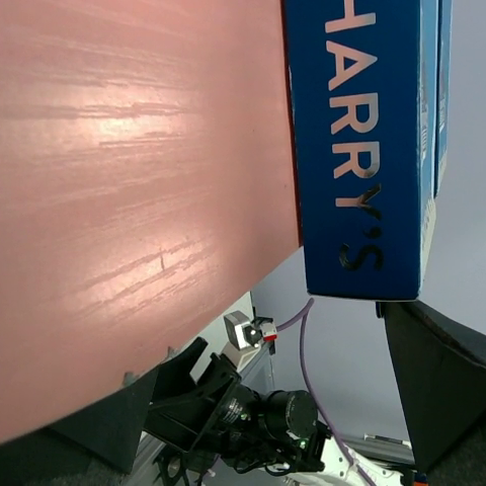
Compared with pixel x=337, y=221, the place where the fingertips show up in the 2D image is lower.
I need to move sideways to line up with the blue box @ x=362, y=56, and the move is 2.2 centimetres to the right.
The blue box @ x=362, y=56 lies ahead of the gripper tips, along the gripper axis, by 1.7 centimetres.
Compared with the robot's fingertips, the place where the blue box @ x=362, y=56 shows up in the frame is higher.
